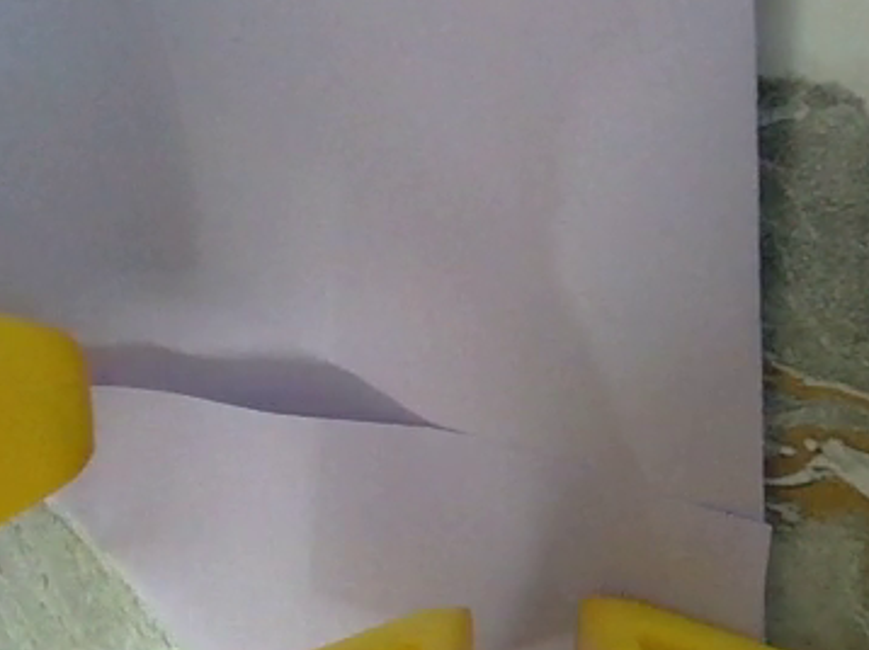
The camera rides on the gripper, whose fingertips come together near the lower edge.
The paper at 360,56 closer than 50 mm to the fingertips?
(a) No
(b) Yes
Answer: (a) No
